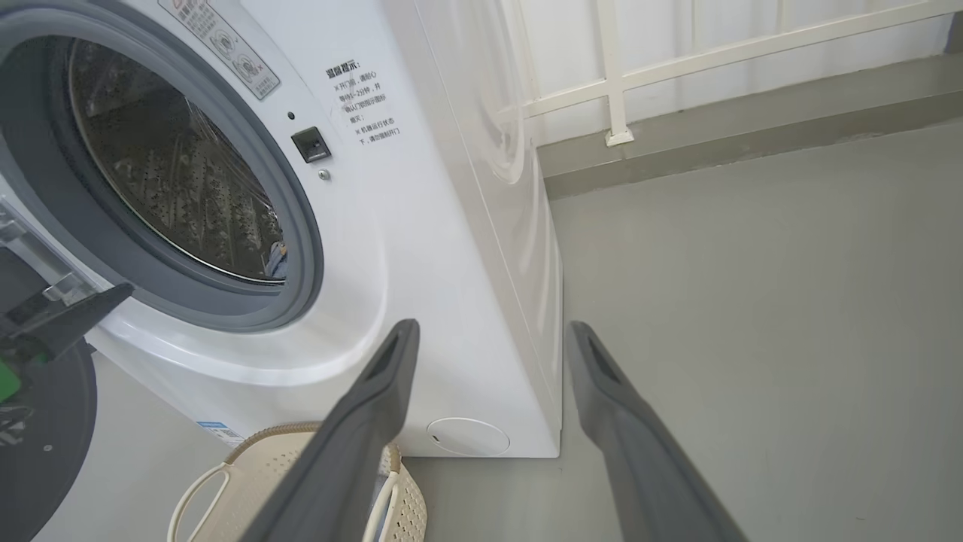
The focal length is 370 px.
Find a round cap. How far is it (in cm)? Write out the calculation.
Location: (466, 436)
Opposite edges: (426, 431), (510, 443)
Size in pixels = sqrt((510 - 426)^2 + (443 - 431)^2) = 85 px
Physical size: about 10.4 cm
Distance from the camera = focal length * physical size / size in pixels = 370 * 10.4 / 85 = 45.3 cm
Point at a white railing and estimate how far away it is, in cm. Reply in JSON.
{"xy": [617, 82], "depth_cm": 88.1}
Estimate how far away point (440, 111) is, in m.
0.23
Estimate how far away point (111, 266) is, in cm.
38.7
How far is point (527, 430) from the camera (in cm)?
42.0
